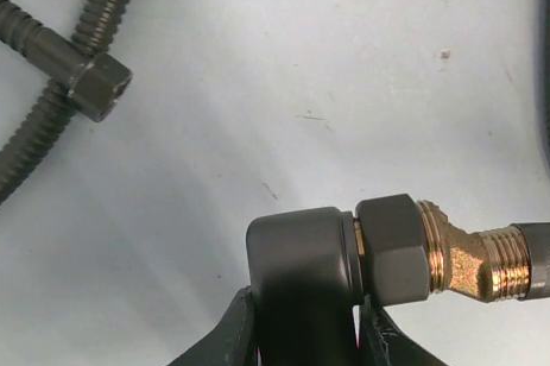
the hex nut at 397,271 ↔ the ribbed hose at 51,113 distance (meters):
0.15
nearest to cam (the hex nut at 397,271|the ribbed hose at 51,113):
hex nut
object length the hex nut at 397,271 (meters):
0.03
